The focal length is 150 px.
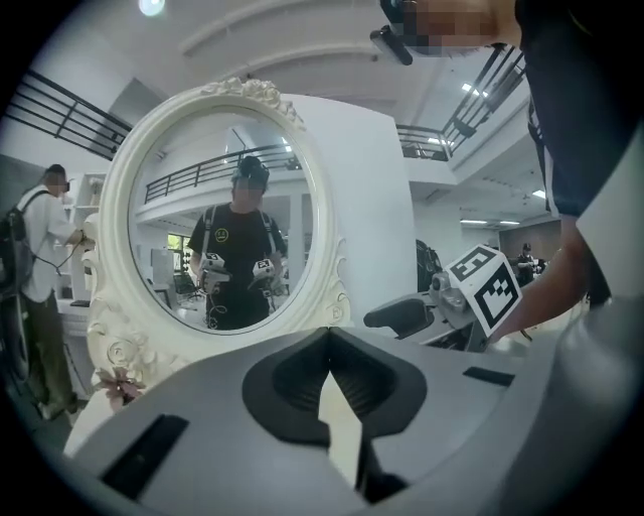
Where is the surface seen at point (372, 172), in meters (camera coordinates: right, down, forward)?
(0.250, -0.428, 0.698)

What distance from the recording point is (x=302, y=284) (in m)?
0.40

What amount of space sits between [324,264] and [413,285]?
555 mm

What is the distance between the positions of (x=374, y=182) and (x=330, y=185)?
38.9 centimetres

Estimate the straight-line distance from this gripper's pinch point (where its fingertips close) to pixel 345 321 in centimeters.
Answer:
37.7

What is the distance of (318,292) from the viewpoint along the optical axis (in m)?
0.39

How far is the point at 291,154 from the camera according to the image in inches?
15.47

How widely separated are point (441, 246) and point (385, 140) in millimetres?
3901

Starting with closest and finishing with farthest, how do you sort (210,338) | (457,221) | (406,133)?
1. (210,338)
2. (406,133)
3. (457,221)

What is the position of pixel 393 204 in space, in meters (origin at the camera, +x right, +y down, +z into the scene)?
(0.353, -0.266, 0.704)

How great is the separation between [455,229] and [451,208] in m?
0.60

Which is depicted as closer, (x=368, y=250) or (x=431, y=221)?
(x=368, y=250)

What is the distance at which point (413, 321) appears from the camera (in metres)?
0.19

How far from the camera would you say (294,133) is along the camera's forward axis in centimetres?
36.3

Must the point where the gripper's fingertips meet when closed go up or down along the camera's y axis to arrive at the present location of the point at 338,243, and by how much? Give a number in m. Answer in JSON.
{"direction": "up", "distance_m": 0.093}

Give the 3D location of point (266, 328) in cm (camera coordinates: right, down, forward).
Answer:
(-12.9, 16.0, 31.2)

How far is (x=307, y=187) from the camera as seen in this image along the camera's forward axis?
17.22 inches

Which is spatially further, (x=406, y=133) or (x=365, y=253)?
(x=406, y=133)

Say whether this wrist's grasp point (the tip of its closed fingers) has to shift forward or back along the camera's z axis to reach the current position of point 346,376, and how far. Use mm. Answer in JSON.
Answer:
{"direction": "back", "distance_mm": 22}

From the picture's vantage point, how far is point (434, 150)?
2317 millimetres

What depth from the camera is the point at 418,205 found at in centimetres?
341.1

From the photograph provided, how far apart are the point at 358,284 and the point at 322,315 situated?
0.33m

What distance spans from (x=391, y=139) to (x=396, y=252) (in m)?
0.66

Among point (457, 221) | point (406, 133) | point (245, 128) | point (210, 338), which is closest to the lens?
point (210, 338)

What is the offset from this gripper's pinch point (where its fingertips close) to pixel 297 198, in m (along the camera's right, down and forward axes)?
(-0.085, -0.227, 0.317)

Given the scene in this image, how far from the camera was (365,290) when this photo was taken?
0.69 metres

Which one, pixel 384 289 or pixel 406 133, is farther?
pixel 406 133
